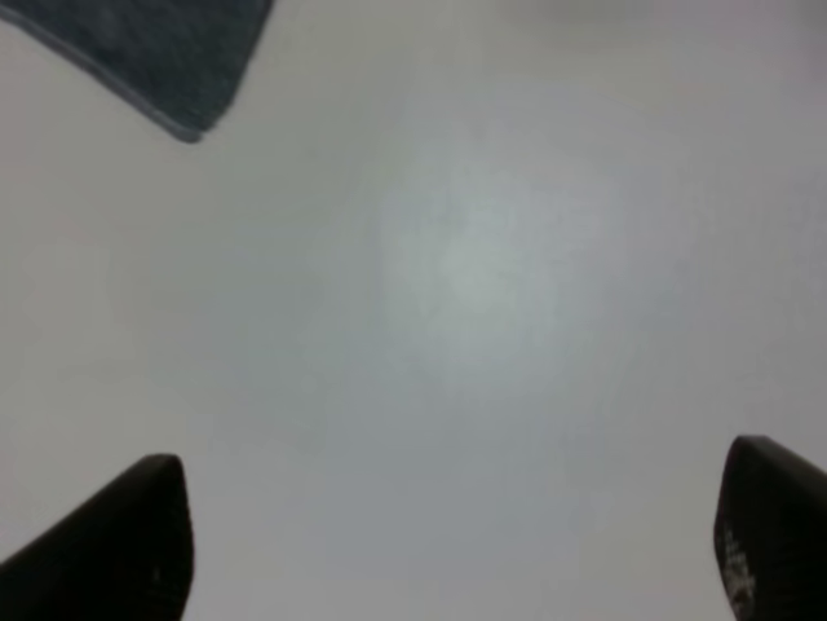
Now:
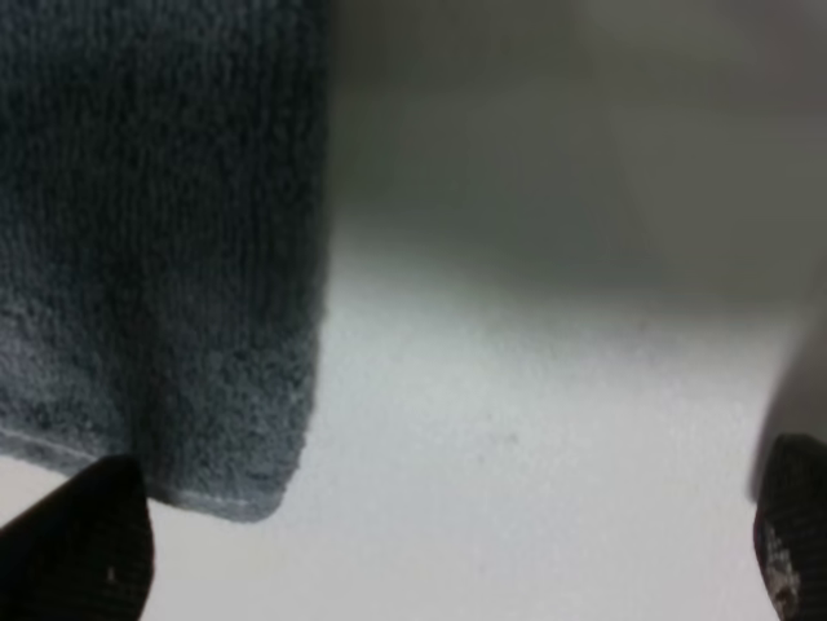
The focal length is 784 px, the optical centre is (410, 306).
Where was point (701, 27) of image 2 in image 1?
out of view
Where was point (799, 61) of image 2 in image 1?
out of view
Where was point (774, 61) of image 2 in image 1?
out of view
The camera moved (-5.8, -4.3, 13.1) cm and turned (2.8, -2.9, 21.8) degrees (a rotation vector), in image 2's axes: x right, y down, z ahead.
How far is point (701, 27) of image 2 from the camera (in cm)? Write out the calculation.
Same point in image 1: out of view, so can't triangulate
Depth ~ 7.5 cm
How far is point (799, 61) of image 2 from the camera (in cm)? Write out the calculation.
Same point in image 1: out of view, so can't triangulate
Depth ~ 7.5 cm
